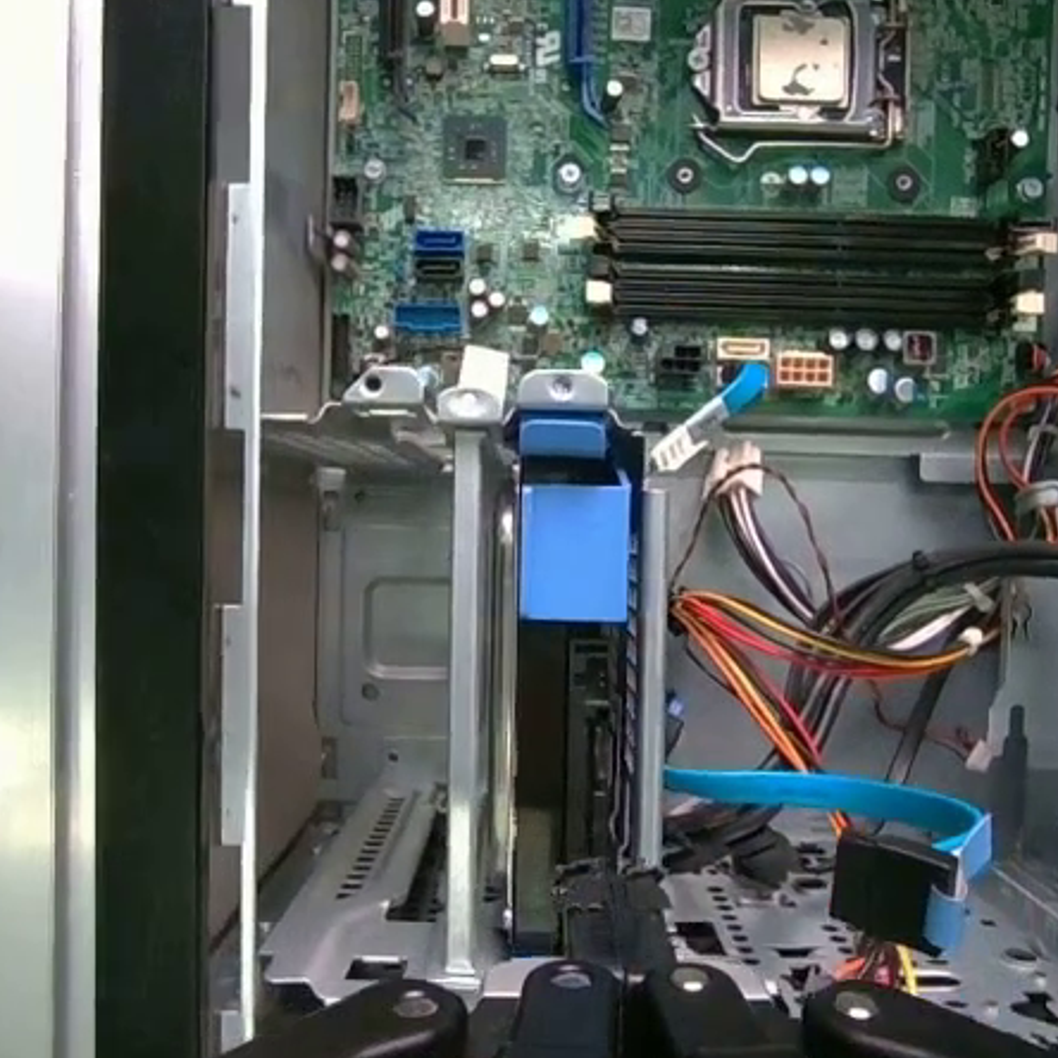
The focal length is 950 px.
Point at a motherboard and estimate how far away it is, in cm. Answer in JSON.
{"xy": [658, 182], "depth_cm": 32.1}
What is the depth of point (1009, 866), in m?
0.325
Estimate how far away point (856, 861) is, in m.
0.139
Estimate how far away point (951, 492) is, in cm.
33.8
